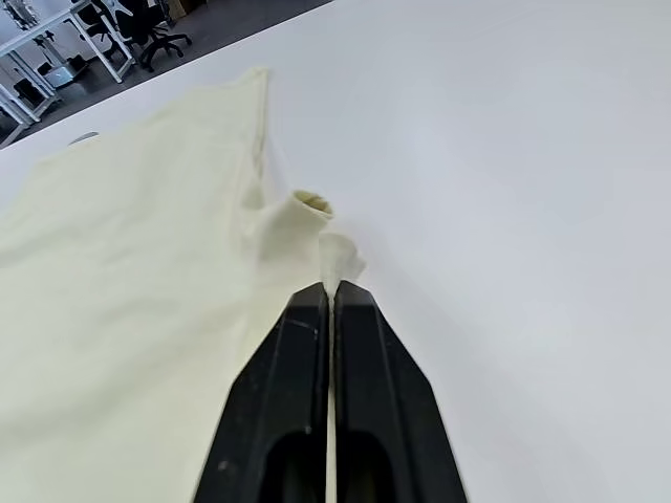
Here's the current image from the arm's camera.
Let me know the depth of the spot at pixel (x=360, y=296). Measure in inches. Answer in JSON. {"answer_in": 3.2}
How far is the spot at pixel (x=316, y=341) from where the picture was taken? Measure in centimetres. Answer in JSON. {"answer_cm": 6.7}
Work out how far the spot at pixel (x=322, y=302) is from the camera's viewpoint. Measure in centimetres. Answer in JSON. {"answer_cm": 7.9}
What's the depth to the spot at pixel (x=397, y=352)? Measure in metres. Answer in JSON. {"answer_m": 0.066}
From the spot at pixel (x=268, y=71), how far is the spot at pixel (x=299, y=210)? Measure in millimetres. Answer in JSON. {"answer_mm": 277}
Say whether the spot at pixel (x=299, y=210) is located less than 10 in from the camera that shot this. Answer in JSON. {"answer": true}
